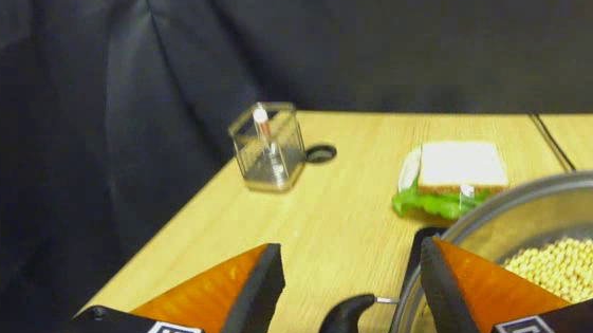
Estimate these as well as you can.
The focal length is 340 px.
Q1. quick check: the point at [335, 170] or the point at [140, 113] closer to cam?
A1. the point at [335, 170]

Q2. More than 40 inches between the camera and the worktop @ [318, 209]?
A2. no

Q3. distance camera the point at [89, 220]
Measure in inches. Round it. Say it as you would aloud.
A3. twenty-five inches

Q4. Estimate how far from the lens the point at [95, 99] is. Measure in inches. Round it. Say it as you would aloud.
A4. twenty-four inches

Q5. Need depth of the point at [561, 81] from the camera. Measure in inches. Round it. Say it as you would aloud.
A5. seventeen inches

